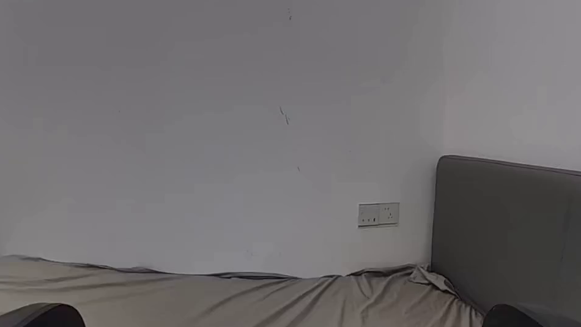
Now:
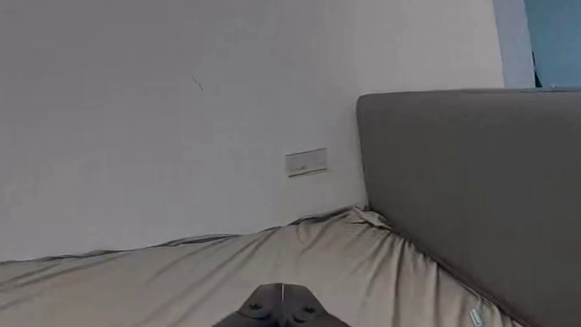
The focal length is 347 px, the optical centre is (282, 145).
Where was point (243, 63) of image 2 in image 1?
[333, 103]
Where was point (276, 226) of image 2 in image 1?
[336, 275]
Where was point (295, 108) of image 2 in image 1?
[376, 157]
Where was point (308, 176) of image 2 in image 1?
[377, 228]
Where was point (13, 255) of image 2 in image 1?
[44, 252]
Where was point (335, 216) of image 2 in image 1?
[398, 273]
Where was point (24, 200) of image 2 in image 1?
[70, 199]
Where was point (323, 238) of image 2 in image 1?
[388, 295]
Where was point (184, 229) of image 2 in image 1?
[239, 262]
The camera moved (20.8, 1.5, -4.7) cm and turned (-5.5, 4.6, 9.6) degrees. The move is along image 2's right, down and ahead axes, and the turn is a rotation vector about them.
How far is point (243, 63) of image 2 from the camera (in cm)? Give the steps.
Same point in image 1: (333, 103)
Lens distortion: small
Without the rotation = (333, 103) rotated by (5.5, -4.6, -9.6) degrees = (295, 64)
Disparity in x = 295 - 243 = 52 px
Pixels from centre = 295 - 282 = 13 px
Depth = (focal length * move right - pixels from centre * move ahead) / disparity = (347 * 20.8 - 13 * (-4.7)) / 52 = (7217.6 - (-61.1)) / 52 = 7278.7 / 52 = 140.0 cm
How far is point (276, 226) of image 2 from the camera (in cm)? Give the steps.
Same point in image 1: (336, 275)
Lens distortion: too large to triangulate
Depth by eye: about 149.4 cm
